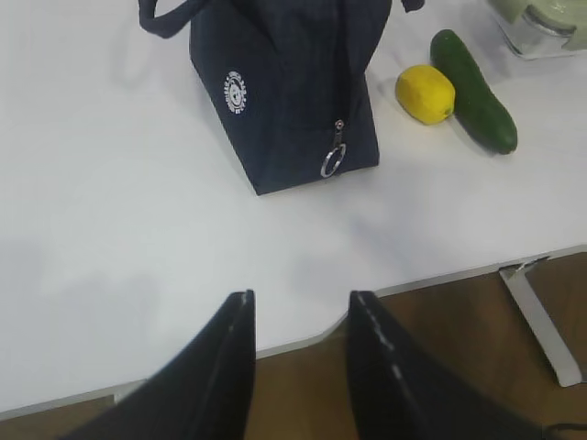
The in-plane displacement between the gripper axis and the white logo at pixel 235,91 amounts to 51 millimeters left and 28 millimeters up.
The forward distance from the fingertips along the gripper's pointing direction to the white logo at pixel 235,91 is 271 millimeters.
The in-plane displacement between the gripper axis and the bag at pixel 280,64 amounts to 13 millimeters left and 52 millimeters up.
